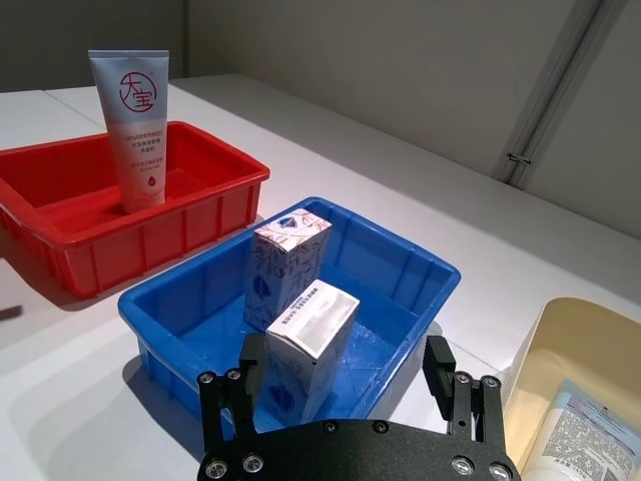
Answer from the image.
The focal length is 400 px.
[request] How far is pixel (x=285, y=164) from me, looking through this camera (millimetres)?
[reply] Approximately 659 millimetres
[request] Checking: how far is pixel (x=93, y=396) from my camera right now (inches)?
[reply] Approximately 12 inches
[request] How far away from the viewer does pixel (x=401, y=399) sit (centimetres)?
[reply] Approximately 33 centimetres
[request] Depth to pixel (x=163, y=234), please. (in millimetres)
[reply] Approximately 394 millimetres
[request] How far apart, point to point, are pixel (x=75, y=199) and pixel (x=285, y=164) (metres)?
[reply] Approximately 0.31 metres
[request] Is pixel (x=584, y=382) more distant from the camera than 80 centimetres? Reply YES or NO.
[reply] NO
